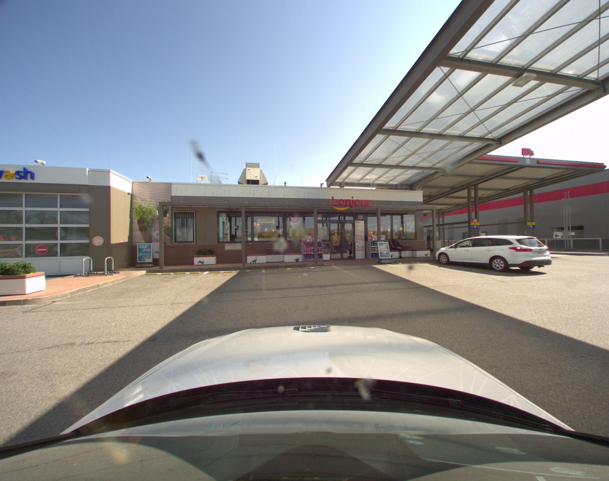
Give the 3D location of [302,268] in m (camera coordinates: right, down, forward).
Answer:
(-0.28, 1.39, 10.78)

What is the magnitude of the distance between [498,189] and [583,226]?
8608 millimetres

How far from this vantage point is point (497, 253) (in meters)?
9.42

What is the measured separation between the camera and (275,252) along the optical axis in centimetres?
1308

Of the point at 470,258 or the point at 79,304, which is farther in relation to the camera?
the point at 470,258

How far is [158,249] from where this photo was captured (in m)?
10.3

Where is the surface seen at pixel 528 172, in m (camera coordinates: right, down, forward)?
(17.06, -5.11, 17.66)

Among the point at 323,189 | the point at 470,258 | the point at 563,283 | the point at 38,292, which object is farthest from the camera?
the point at 323,189

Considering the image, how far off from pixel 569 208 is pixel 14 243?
132 ft

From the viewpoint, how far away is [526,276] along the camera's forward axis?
8.22 m

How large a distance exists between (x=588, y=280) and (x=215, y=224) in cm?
1521

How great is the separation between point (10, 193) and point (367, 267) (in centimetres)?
1548

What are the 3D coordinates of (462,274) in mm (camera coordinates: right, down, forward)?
(5962, 1352, 8826)

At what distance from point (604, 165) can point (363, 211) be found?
725 inches

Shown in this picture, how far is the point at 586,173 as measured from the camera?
17288 millimetres

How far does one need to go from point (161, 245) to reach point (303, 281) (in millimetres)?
7136

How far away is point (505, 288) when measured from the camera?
658cm

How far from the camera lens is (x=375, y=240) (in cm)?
1404

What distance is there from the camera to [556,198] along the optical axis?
77.0 feet

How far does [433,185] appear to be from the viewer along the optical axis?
789 inches

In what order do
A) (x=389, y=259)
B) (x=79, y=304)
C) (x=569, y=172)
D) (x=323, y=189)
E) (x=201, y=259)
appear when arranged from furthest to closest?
(x=569, y=172) > (x=323, y=189) > (x=389, y=259) > (x=201, y=259) > (x=79, y=304)

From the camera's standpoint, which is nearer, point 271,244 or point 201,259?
point 201,259

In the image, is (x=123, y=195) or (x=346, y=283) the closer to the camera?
(x=346, y=283)
